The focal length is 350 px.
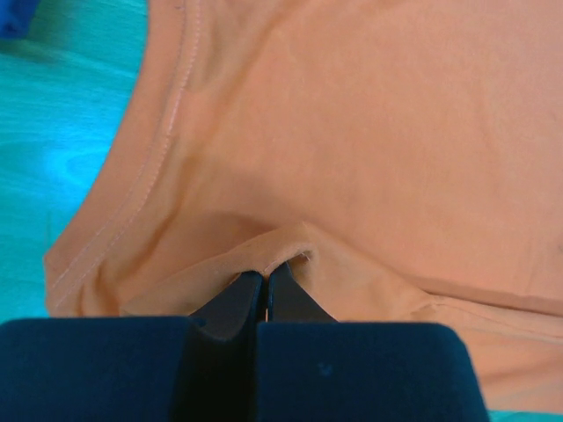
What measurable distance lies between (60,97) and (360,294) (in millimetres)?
202

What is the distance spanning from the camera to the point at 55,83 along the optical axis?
0.17m

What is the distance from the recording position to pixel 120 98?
18.3 cm

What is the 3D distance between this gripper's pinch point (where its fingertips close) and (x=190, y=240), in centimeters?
6.6

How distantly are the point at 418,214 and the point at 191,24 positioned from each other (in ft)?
0.60

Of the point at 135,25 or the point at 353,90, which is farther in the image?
the point at 353,90

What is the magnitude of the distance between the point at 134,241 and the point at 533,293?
0.948ft

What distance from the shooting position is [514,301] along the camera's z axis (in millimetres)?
259

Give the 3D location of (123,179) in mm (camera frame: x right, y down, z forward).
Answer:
(-87, -19, 185)

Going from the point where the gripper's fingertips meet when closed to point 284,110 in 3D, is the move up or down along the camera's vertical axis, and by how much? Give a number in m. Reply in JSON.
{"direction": "up", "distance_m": 0.082}

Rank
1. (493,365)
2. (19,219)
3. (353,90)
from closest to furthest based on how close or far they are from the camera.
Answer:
(19,219)
(353,90)
(493,365)

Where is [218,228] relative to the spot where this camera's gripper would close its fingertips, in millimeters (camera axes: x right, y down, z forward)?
(-31, -11, 51)

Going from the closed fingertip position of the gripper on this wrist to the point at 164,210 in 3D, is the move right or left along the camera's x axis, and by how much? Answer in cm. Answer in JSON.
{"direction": "left", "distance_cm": 5.9}

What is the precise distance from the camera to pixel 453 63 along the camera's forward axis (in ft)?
0.77

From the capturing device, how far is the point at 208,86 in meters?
0.19

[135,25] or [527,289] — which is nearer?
[135,25]

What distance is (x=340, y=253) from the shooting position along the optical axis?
0.679ft

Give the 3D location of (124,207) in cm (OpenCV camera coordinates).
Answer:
(-8.5, -0.4, 18.3)

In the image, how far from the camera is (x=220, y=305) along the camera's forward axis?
8.7 centimetres

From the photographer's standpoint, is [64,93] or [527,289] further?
[527,289]

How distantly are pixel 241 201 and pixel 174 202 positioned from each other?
0.04 metres

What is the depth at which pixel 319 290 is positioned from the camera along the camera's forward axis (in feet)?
0.69

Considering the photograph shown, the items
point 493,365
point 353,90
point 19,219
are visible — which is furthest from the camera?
point 493,365

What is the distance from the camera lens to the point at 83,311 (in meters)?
0.18

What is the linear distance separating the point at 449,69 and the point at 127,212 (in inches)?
8.90

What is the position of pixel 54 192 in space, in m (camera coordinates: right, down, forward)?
(-0.119, -0.012, 0.178)

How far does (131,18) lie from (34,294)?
6.08 inches
